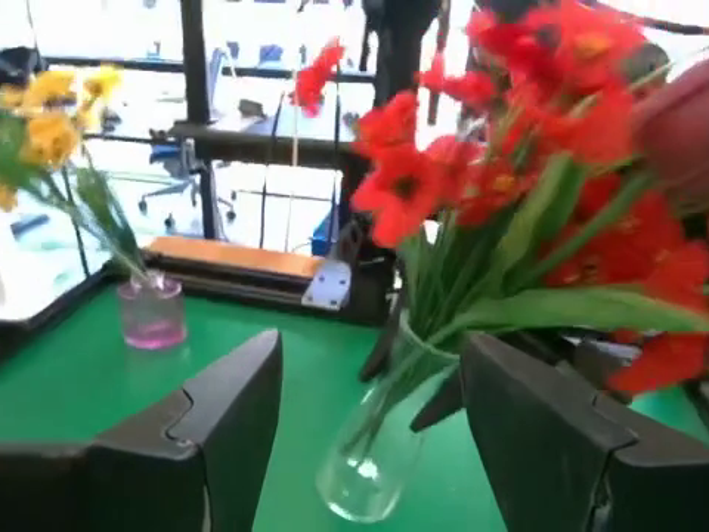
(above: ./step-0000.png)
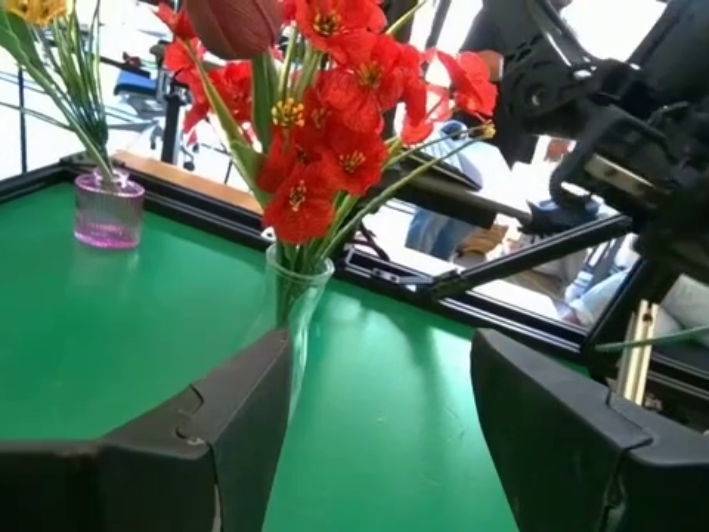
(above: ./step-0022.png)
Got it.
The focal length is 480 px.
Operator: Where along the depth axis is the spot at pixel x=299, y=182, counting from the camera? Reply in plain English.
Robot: Along the camera's viewing axis, the spot at pixel x=299, y=182 is 210 millimetres out.
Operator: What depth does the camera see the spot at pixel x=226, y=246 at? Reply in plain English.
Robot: From the viewpoint of this photo, the spot at pixel x=226, y=246 is 590 millimetres away.
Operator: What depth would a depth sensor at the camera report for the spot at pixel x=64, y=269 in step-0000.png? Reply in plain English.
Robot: The estimated depth of the spot at pixel x=64, y=269 in step-0000.png from the camera is 2274 millimetres.
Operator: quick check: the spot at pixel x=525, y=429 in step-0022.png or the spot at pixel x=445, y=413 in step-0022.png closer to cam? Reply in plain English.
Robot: The spot at pixel x=525, y=429 in step-0022.png and the spot at pixel x=445, y=413 in step-0022.png differ in depth, and the closer of them is the spot at pixel x=525, y=429 in step-0022.png.
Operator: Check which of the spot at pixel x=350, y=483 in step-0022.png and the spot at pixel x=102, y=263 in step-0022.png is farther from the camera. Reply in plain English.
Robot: Of the spot at pixel x=350, y=483 in step-0022.png and the spot at pixel x=102, y=263 in step-0022.png, the more remote from the camera is the spot at pixel x=102, y=263 in step-0022.png.
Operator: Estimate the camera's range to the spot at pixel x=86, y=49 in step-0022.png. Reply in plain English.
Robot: The distance from the camera to the spot at pixel x=86, y=49 in step-0022.png is 419 millimetres.
